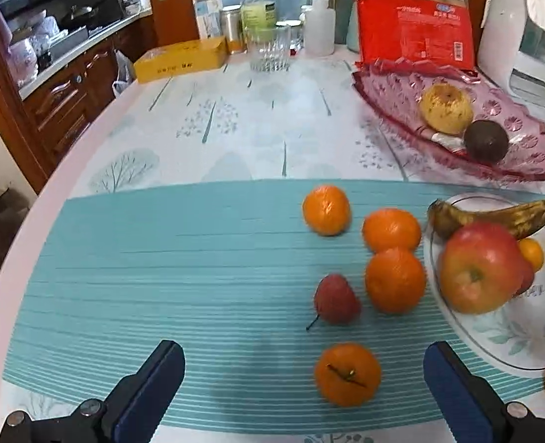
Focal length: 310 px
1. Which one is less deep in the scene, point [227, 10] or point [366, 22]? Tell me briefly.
It looks like point [366, 22] is nearer.
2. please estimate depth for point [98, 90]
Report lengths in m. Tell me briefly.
About 1.394 m.
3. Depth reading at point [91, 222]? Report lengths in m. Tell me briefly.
The depth is 0.294 m.
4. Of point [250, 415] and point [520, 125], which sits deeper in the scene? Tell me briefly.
Point [520, 125] is more distant.
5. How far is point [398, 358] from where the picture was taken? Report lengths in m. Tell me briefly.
Depth: 0.182 m.
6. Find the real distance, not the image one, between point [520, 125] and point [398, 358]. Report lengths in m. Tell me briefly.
0.373 m
